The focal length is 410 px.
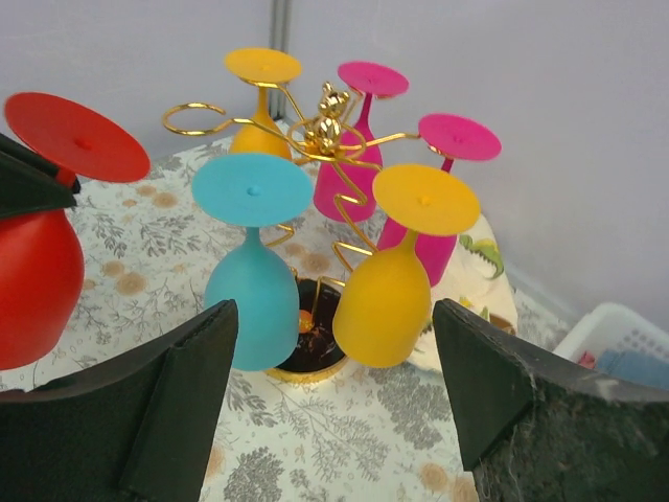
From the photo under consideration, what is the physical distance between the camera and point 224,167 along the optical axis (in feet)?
0.88

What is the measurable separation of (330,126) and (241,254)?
0.12 metres

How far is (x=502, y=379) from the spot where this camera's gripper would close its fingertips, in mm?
71

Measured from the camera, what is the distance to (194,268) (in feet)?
1.95

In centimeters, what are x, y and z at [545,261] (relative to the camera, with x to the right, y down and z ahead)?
(33.4, 1.0, 65.7)

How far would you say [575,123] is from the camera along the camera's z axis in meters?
0.54

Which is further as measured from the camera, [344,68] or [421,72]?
[421,72]

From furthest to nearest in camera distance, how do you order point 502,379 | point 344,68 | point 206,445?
point 344,68, point 206,445, point 502,379

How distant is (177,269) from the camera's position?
587 millimetres

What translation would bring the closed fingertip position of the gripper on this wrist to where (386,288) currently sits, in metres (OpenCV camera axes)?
(0.039, 0.007, 0.175)

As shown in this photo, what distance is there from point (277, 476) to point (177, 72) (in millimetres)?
687

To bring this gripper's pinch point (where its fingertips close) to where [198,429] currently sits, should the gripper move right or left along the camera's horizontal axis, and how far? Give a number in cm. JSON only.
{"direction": "left", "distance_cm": 3.6}

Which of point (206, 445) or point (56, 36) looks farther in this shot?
point (56, 36)

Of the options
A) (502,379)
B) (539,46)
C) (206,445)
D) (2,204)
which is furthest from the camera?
(539,46)

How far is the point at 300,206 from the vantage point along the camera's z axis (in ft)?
0.83

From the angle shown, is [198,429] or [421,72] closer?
[198,429]

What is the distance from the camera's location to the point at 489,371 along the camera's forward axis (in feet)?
0.32

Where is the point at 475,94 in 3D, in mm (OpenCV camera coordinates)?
(207, -244, 616)

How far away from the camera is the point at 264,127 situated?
0.42 meters

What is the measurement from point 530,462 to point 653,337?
22.72 inches

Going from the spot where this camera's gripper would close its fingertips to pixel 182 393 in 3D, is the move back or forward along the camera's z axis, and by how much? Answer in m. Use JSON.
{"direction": "back", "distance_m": 0.053}

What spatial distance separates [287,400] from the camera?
1.582 ft

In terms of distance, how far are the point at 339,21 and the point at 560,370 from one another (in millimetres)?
789

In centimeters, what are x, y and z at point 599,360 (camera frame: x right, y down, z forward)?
(32.9, 13.2, 51.0)

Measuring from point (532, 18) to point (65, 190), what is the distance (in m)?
0.56

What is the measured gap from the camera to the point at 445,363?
135 millimetres

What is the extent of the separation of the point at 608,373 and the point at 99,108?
2.775ft
